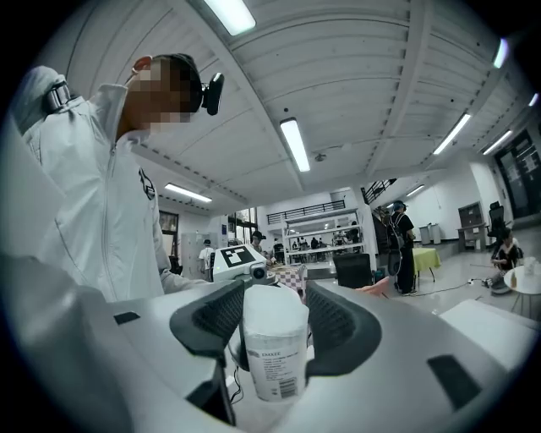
(1) When you look at this picture and think about how far things are from the camera, which would you say is nearer, pixel column 178, row 165 or pixel column 156, row 184?
Solution: pixel column 178, row 165
(2) What's the depth to pixel column 385, row 170? Answer in feet.
Solution: 9.7
(3) Find which of pixel column 344, row 147 and pixel column 360, row 168 lies farther from the camera.
Solution: pixel column 360, row 168
(4) farther from camera: pixel column 355, row 118 or pixel column 379, row 150?
Solution: pixel column 379, row 150
(5) Distance, pixel column 178, row 165 to pixel column 385, row 170? Answer in feet.
Solution: 17.9
